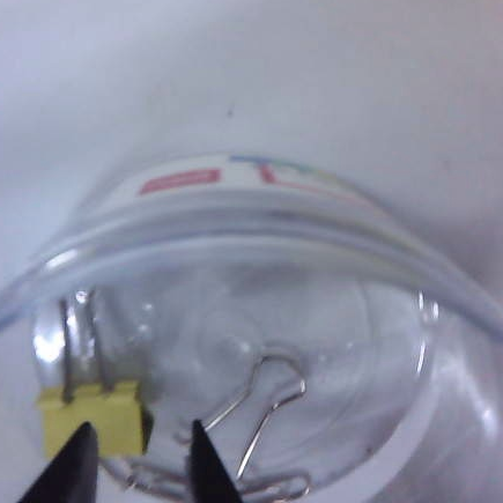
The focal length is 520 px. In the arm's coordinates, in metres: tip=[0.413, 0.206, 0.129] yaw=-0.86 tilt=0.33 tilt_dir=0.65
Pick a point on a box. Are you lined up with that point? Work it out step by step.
Box: pixel (223, 227)
Going straight down, the gripper lands at: (158, 344)
Error right in the image ~ 0.015 m
Error up in the image ~ 0.030 m
Image right, in the arm's axes = (cos(yaw), sin(yaw)) = (cos(-0.86), sin(-0.86)) = (0.652, -0.758)
Image up, in the arm's axes = (-sin(yaw), cos(yaw)) = (0.758, 0.652)
Move = error right * image right + error up * image up = 0.015 * (0.652, -0.758) + 0.030 * (0.758, 0.652) = (0.033, 0.008) m
New position = tip + move = (0.413, 0.206) + (0.033, 0.008) = (0.446, 0.214) m
Distance to move = sqrt(0.033**2 + 0.008**2) = 0.034 m
Lined up (within 0.02 m)? 0.034 >= 0.02, so no
